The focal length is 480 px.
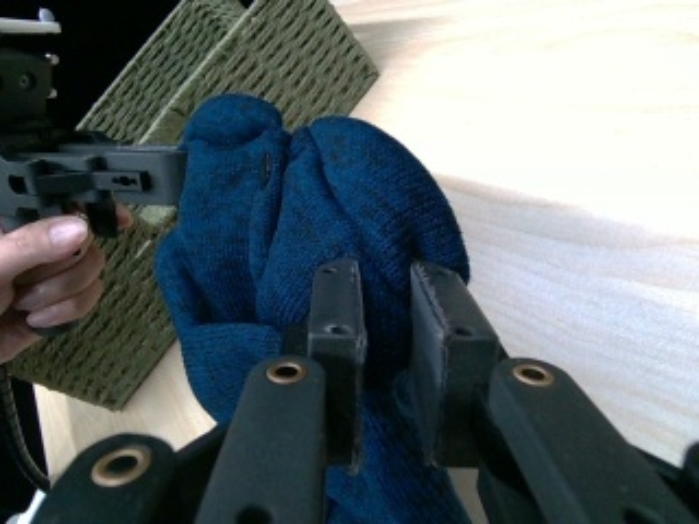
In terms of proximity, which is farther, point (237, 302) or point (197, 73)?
point (197, 73)

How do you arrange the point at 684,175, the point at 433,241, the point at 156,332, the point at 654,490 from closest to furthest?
the point at 654,490 → the point at 433,241 → the point at 684,175 → the point at 156,332

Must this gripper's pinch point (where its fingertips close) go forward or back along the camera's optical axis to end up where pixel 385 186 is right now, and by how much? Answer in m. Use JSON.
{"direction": "forward", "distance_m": 0.018}

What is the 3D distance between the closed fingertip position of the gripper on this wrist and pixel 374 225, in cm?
2.0

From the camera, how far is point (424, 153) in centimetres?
33.5

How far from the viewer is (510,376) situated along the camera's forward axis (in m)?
0.07

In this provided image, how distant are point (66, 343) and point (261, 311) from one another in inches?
11.46

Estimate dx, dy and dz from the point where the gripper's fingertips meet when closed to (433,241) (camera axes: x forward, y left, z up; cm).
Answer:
(1.6, -1.8, 1.4)

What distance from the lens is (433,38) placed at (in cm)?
40.7

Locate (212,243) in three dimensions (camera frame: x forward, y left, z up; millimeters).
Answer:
(165, 48, 7)

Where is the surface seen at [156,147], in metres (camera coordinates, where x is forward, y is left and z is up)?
(0.213, 0.088, 0.052)

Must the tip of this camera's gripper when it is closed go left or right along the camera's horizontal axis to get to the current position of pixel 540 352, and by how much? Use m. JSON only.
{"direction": "right", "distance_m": 0.081}

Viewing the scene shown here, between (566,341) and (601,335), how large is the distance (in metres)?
0.01

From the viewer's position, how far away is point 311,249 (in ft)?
0.42

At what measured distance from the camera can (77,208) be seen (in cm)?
22.8

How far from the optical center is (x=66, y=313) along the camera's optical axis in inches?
9.89

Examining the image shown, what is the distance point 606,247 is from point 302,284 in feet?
0.54

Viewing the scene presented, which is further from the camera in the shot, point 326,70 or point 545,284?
point 326,70

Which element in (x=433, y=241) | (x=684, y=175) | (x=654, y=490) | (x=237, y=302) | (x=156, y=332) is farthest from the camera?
(x=156, y=332)

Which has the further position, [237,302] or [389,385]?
[237,302]

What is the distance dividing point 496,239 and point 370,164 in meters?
0.15

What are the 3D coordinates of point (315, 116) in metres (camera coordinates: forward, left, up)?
(0.409, 0.029, 0.125)

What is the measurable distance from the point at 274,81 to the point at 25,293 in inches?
9.45

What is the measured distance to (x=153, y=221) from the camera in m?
0.36

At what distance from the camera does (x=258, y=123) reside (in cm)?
18.1

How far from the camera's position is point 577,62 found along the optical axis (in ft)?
0.96

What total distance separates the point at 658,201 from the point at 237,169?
188 millimetres
